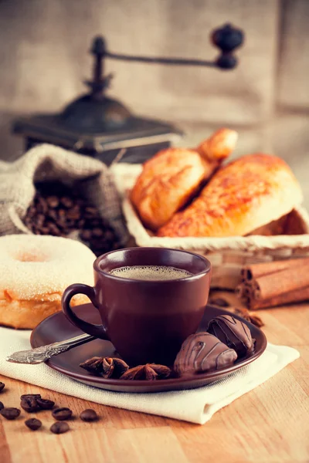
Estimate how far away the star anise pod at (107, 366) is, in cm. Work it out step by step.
Edges: (80, 364), (128, 369)
Real span across the line of sight: about 3.1 cm
Apparent span = sqrt((128 - 80)^2 + (369 - 364)^2) = 48 px
Focal length: about 1000 px
Distance from the camera = focal length * real span / apparent span = 1000 * 3.1 / 48 = 64.6 cm
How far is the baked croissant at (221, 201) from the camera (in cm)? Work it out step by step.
Edges: (159, 236), (291, 170)
Real span across the line of sight: about 12.6 cm
Apparent span = sqrt((291 - 159)^2 + (236 - 170)^2) = 148 px
Distance from the camera = focal length * real span / apparent span = 1000 * 12.6 / 148 = 85.1 cm
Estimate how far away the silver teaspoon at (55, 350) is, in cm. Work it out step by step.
Edges: (7, 361), (93, 338)
Real span across the line of sight: about 5.7 cm
Apparent span = sqrt((93 - 7)^2 + (361 - 338)^2) = 89 px
Distance from the camera = focal length * real span / apparent span = 1000 * 5.7 / 89 = 64.0 cm
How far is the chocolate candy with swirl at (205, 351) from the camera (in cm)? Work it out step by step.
Edges: (173, 367), (237, 353)
Real span across the line of sight: about 4.0 cm
Apparent span = sqrt((237 - 173)^2 + (367 - 353)^2) = 66 px
Distance from the camera = focal length * real span / apparent span = 1000 * 4.0 / 66 = 60.6 cm
